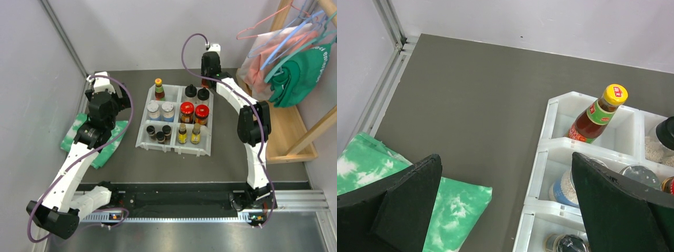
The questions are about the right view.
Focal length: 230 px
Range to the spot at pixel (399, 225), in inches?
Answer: 3.6 in.
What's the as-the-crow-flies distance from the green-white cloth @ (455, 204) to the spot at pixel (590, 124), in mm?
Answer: 268 mm.
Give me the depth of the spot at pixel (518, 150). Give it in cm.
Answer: 48.2 cm.
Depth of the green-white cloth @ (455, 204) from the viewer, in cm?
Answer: 37.6 cm.
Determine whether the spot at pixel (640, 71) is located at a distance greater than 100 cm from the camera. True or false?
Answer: False.
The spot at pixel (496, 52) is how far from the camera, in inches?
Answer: 24.1 in.
